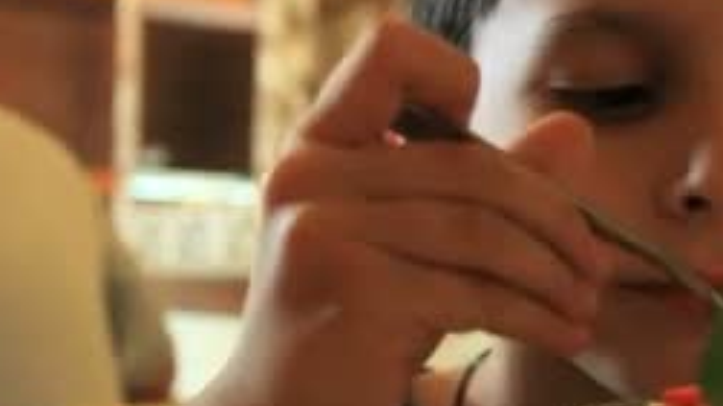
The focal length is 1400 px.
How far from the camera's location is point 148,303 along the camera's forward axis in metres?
2.48

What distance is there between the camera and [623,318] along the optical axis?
693 mm

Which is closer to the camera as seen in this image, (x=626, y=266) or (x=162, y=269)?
(x=626, y=266)

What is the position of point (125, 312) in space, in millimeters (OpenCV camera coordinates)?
(-404, 190, 2470)

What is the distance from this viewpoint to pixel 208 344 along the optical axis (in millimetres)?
4459

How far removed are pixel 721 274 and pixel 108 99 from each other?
265 inches

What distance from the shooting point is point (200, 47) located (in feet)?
17.3

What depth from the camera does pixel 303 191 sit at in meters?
0.49

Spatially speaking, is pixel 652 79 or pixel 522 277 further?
pixel 652 79

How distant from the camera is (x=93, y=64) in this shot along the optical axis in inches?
280

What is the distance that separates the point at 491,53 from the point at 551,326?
0.32 metres

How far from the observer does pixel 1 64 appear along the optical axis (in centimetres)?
694

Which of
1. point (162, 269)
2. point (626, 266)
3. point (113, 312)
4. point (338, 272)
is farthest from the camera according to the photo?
point (162, 269)

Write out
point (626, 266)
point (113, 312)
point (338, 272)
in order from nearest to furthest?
1. point (338, 272)
2. point (626, 266)
3. point (113, 312)

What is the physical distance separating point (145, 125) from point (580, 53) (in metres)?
4.56

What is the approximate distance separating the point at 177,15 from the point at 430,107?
4.90 meters

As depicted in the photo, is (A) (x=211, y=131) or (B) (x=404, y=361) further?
(A) (x=211, y=131)

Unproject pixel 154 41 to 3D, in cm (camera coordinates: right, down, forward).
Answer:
(-76, -60, 533)

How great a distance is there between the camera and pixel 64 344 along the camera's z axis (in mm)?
2158

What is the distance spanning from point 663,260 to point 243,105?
4426mm

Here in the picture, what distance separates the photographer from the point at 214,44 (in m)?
5.24

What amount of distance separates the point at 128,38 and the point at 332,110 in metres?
4.95

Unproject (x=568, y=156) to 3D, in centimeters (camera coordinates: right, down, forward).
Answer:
(8, -2, 52)
